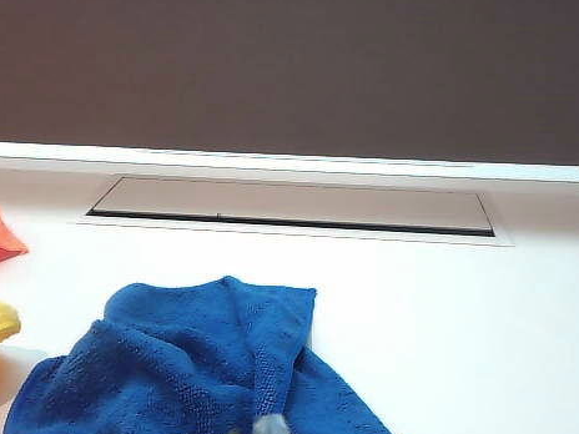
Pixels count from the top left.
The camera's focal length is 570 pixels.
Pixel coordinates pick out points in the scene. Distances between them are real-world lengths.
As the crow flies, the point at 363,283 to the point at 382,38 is 0.262 meters.
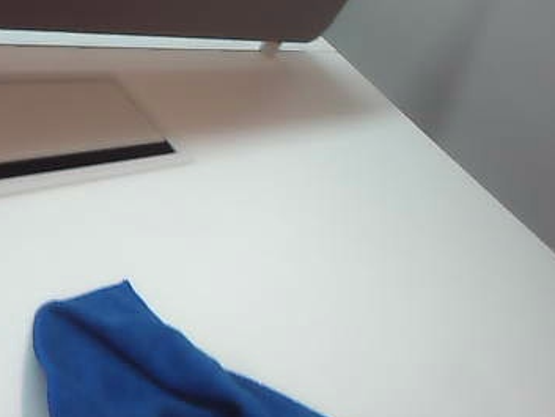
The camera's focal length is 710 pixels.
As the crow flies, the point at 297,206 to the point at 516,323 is 0.270 meters.
